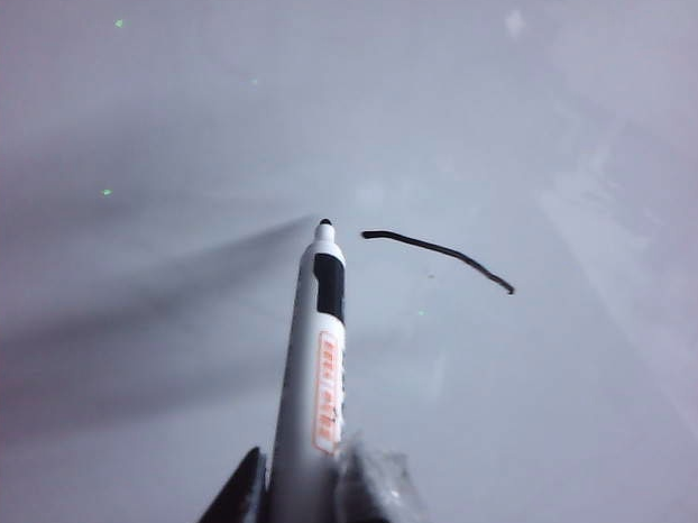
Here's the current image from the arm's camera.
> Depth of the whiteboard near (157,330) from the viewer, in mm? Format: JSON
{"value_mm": 242}
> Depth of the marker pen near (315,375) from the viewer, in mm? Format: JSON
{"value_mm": 102}
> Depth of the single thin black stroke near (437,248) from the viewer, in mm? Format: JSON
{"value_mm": 198}
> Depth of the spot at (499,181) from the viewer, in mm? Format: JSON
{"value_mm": 184}
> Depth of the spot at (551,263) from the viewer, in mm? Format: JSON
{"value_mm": 192}
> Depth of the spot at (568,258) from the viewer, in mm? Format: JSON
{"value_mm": 190}
